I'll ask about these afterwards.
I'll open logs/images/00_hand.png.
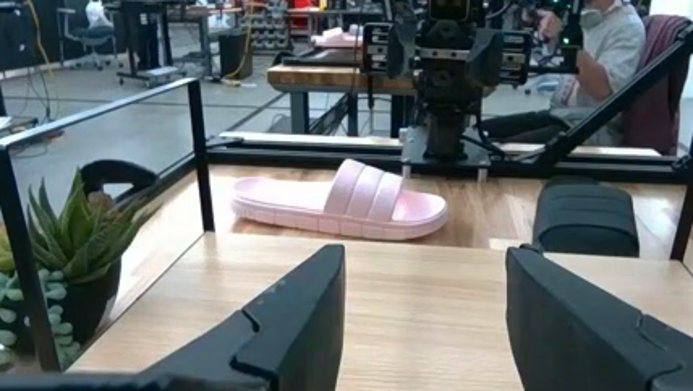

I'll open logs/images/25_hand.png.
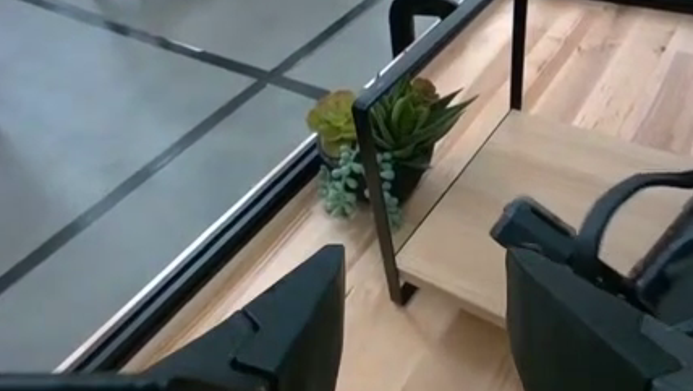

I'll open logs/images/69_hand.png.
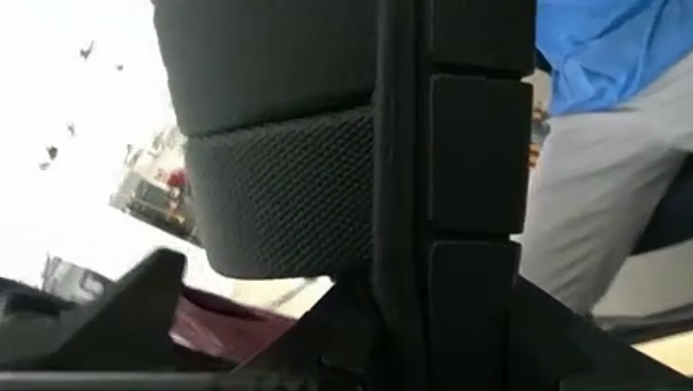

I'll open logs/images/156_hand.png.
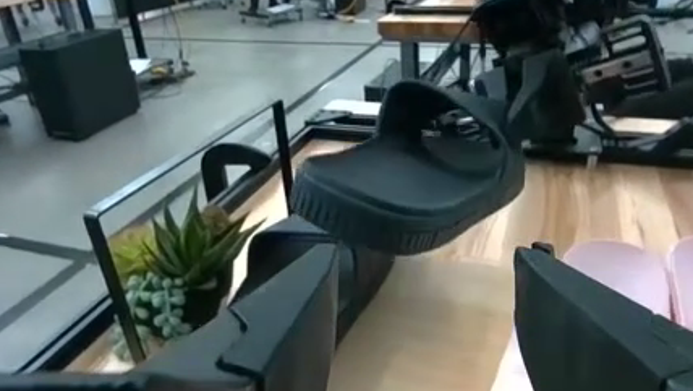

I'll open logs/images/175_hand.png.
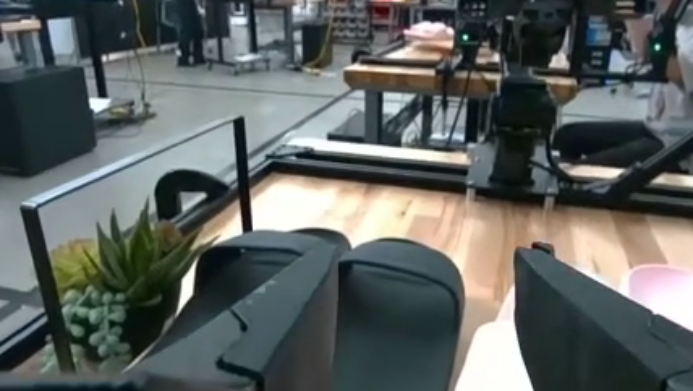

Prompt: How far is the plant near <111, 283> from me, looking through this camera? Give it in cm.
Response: roughly 39.8 centimeters

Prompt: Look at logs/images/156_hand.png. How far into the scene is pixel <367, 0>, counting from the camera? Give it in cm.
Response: roughly 577.9 centimeters

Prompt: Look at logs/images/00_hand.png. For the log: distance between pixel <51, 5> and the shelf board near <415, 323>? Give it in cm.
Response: roughly 514.8 centimeters

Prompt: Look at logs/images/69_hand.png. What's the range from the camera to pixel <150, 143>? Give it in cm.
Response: roughly 381.4 centimeters

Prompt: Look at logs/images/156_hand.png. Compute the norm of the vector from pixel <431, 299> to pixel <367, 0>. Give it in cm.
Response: roughly 581.9 centimeters

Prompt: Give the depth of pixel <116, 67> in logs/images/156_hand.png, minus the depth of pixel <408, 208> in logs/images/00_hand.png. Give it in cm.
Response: 306.6 centimeters

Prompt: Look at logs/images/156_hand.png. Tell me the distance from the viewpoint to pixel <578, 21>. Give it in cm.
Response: roughly 38.8 centimeters

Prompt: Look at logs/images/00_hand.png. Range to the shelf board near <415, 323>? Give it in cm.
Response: roughly 34.7 centimeters

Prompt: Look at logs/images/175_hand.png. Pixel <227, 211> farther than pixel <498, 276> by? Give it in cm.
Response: roughly 16.0 centimeters

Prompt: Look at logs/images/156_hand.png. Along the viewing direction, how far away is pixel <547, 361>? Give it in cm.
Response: roughly 8.6 centimeters

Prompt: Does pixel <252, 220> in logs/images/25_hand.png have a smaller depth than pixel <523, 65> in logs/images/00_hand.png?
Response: yep

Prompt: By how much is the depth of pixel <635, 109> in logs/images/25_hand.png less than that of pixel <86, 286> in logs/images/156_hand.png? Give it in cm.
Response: 162.4 centimeters

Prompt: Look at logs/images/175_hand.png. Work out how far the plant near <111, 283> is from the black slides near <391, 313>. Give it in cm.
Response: roughly 20.6 centimeters

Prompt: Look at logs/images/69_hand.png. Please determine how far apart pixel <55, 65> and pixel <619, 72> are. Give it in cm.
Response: roughly 369.9 centimeters

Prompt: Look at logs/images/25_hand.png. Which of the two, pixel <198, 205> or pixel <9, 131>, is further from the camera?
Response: pixel <9, 131>

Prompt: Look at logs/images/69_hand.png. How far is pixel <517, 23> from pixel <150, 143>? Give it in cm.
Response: roughly 400.6 centimeters

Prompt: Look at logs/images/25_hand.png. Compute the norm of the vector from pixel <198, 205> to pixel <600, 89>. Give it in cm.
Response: roughly 157.1 centimeters

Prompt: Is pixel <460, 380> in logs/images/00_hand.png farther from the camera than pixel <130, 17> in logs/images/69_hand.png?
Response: nope

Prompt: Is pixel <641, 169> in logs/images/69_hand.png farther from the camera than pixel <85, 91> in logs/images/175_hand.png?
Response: nope

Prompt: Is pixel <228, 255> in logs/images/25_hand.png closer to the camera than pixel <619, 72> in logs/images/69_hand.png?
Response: yep

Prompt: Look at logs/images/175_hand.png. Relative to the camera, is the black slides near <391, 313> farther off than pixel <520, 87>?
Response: nope

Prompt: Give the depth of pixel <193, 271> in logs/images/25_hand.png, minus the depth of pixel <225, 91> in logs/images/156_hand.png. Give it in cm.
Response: -380.0 centimeters

